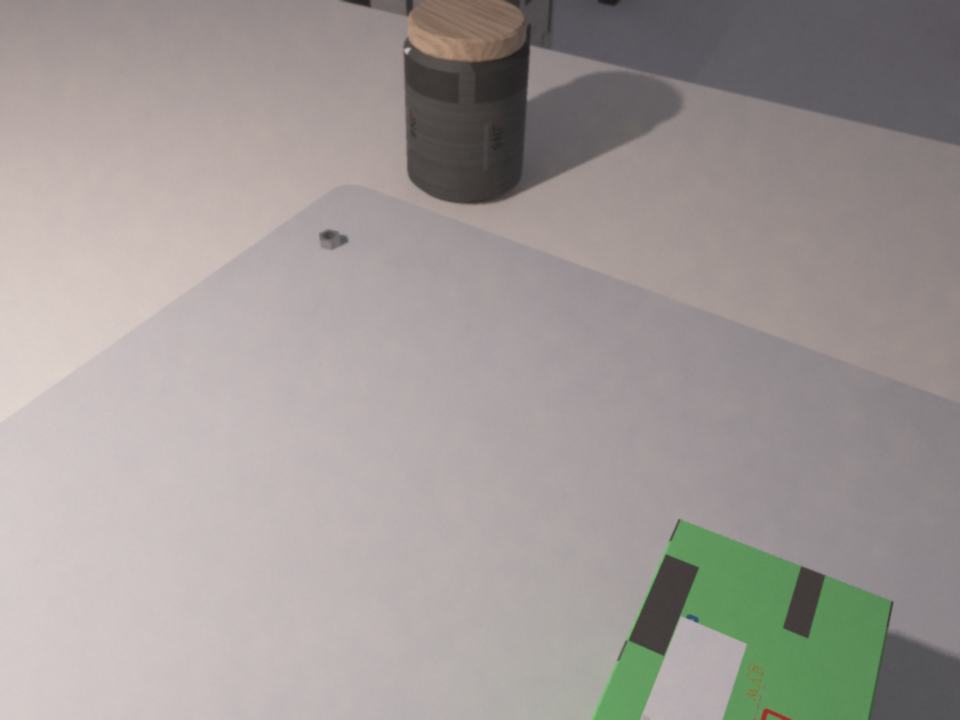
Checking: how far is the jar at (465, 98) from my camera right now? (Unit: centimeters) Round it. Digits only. 60
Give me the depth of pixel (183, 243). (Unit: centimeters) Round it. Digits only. 61
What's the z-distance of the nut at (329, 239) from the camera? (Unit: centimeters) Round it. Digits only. 61
